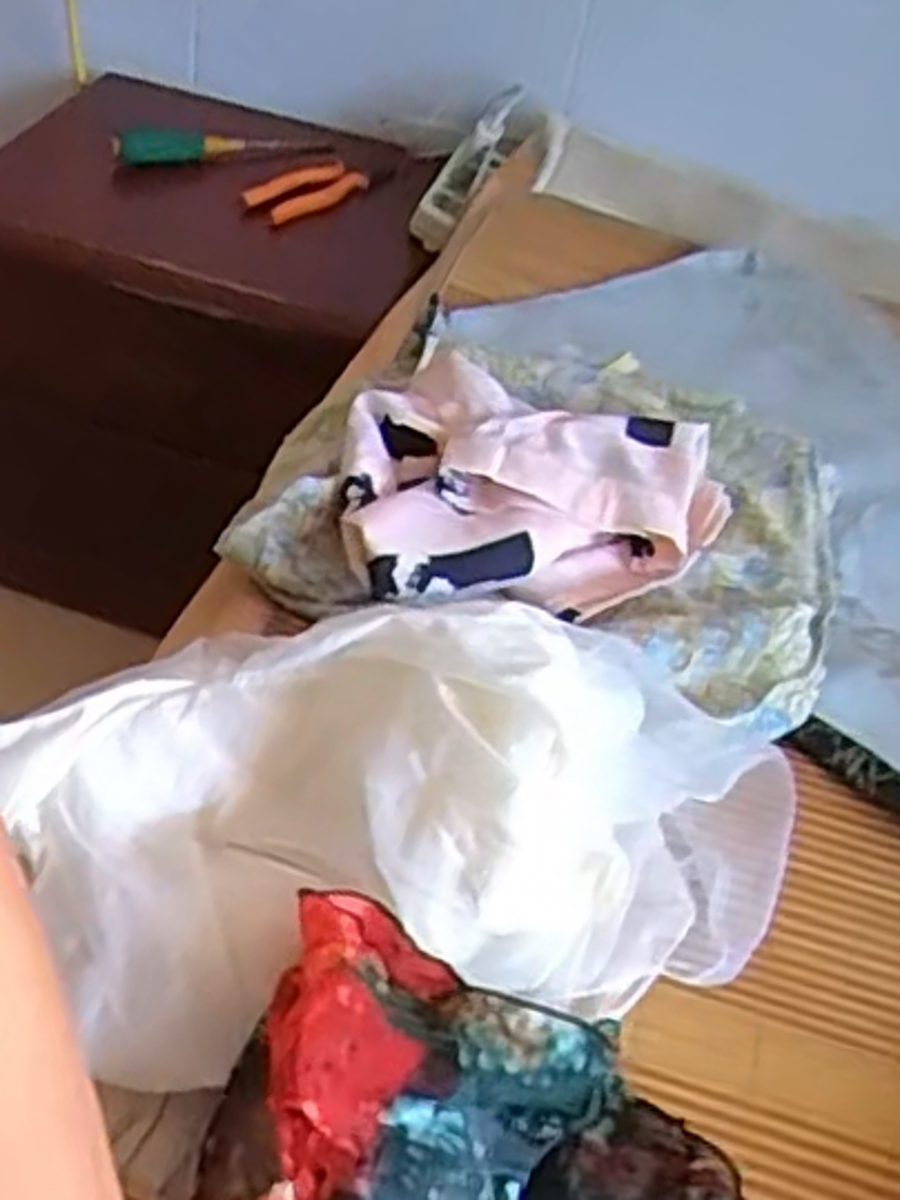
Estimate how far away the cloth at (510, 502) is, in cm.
78.4
